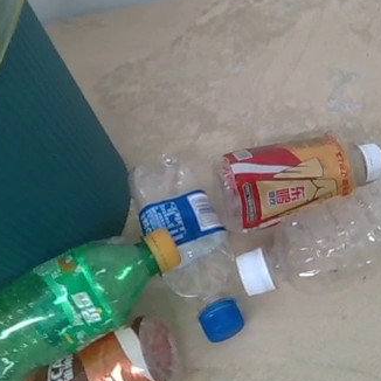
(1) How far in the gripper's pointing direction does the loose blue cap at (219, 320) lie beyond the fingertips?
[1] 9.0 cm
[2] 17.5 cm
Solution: [2] 17.5 cm
